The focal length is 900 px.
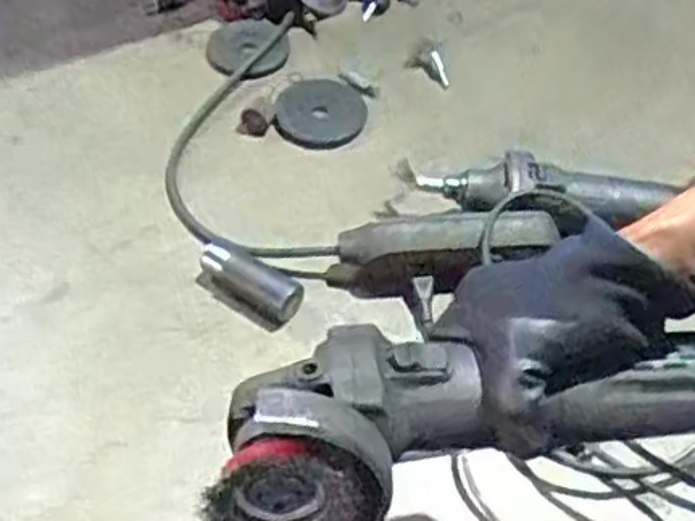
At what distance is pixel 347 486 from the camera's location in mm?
445

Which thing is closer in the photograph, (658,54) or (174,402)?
(174,402)

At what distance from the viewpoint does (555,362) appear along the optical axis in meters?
0.437

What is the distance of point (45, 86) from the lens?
902mm

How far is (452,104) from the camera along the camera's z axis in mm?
935

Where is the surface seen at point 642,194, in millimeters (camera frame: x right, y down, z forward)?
(262, -59, 793)

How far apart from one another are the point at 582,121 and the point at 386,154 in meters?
0.221

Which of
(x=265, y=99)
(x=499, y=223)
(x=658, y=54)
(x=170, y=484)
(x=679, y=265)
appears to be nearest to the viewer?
(x=679, y=265)

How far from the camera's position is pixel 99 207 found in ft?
2.657

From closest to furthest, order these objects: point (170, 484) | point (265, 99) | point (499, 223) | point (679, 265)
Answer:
point (679, 265), point (170, 484), point (499, 223), point (265, 99)

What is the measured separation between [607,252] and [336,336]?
0.481 feet

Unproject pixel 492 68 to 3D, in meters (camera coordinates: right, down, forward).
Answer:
(0.157, -0.207, 0.969)

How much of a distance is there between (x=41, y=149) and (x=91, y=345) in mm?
240

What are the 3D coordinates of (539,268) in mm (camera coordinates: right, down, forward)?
(99, 4, 461)

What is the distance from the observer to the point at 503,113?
36.95 inches

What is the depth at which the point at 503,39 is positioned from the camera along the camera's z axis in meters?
0.990

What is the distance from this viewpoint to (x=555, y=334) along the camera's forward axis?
0.435m

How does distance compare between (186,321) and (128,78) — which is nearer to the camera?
(186,321)

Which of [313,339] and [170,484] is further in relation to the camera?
[313,339]

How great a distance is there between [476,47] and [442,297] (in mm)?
344

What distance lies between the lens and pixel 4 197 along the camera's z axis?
0.823 metres

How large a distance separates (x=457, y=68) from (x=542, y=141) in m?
0.119

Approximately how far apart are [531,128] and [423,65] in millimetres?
131
